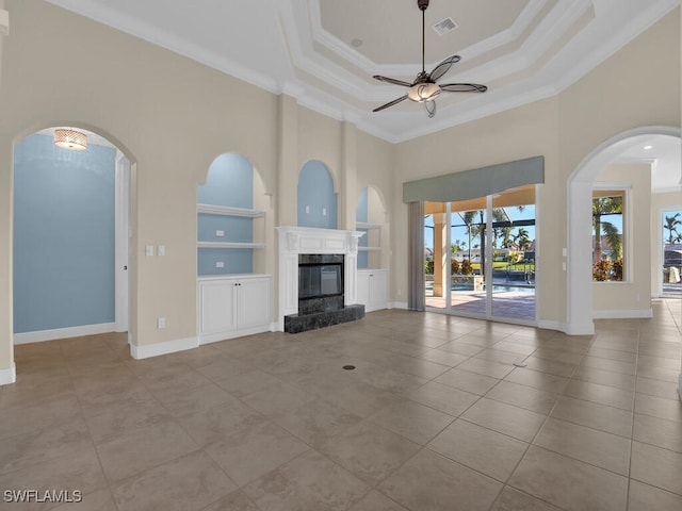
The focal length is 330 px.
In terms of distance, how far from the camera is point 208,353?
13.7 ft

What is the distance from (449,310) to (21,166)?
7574 millimetres

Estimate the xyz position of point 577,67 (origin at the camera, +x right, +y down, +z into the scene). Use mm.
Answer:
(3512, -2798, 4906)

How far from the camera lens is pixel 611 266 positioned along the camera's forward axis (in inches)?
281

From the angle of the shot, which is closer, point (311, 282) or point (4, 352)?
point (4, 352)

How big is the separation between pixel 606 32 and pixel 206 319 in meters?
6.44

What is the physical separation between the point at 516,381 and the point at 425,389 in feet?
3.14

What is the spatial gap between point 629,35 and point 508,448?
5.07m

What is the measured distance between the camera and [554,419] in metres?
2.51

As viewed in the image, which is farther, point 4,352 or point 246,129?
point 246,129

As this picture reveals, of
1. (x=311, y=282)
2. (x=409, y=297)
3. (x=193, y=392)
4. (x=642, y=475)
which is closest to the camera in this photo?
(x=642, y=475)

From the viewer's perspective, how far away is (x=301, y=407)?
2723 mm

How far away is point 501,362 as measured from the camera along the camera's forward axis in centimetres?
384

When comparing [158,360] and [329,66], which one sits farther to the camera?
[329,66]

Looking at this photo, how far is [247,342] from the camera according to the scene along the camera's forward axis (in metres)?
4.73

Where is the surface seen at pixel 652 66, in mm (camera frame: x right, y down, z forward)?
(3653, -2217, 3865)

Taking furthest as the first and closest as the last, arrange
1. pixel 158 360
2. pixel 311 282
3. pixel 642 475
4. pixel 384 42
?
pixel 311 282 → pixel 384 42 → pixel 158 360 → pixel 642 475

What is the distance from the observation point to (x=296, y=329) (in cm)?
534

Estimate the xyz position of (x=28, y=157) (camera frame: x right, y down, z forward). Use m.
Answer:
(-4.42, -1.39, 4.66)

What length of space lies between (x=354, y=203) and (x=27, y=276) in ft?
17.3

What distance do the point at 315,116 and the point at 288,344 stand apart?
4.12 metres

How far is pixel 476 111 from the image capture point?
6.34 meters

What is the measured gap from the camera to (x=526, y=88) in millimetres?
5562
